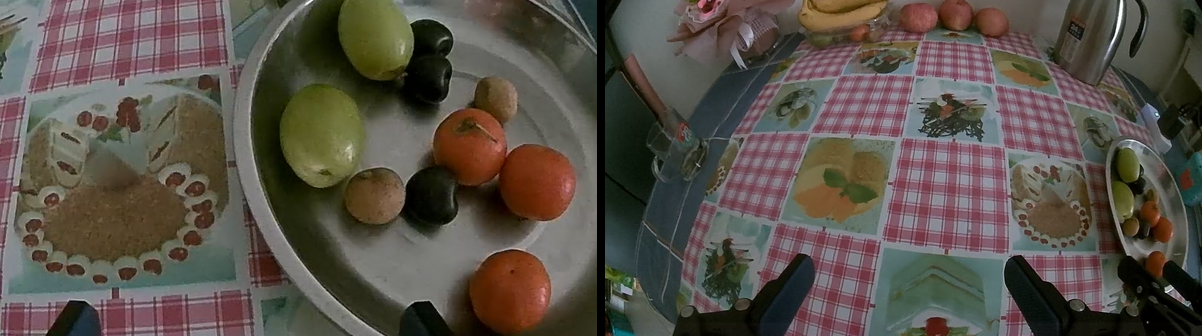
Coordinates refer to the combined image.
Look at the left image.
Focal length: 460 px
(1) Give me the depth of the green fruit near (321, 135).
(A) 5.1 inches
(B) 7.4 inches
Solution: B
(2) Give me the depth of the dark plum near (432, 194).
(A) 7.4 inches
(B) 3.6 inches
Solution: A
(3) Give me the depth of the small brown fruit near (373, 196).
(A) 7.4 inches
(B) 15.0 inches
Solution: A
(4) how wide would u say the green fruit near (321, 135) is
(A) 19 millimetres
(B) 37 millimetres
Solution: B
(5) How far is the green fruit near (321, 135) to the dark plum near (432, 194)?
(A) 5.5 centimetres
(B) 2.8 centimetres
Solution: A
